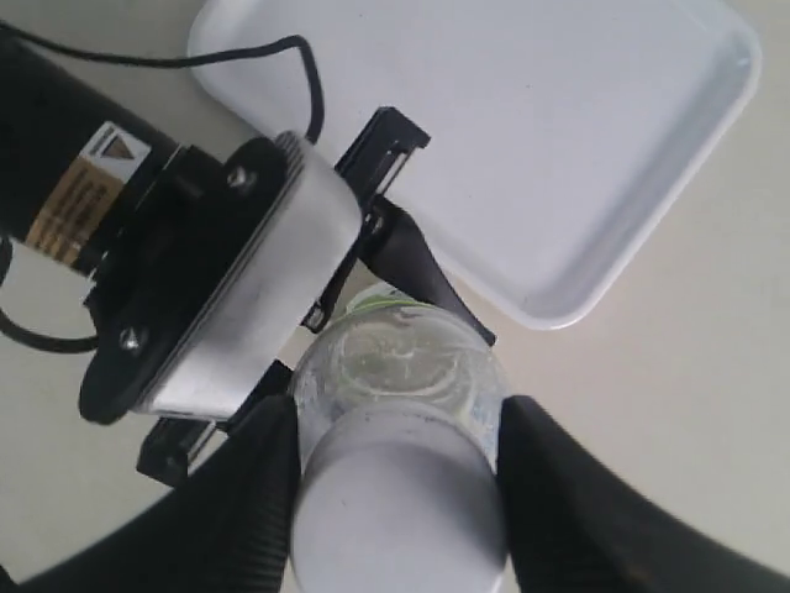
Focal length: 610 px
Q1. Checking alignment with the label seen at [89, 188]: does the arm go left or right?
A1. Left

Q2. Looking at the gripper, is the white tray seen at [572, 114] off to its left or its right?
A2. Right

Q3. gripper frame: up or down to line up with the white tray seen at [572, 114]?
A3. Up

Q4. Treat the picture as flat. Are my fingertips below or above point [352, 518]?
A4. Above

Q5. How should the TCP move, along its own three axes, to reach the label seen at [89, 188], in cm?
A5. Left 9.0 cm; up 3.4 cm; forward 7.9 cm

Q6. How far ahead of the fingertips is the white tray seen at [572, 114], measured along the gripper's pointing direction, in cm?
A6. ~24.3 cm

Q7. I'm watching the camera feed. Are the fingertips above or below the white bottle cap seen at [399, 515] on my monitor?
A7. Above

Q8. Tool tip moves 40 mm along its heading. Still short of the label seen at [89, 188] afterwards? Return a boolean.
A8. True

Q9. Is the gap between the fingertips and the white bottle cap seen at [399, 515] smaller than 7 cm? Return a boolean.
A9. True

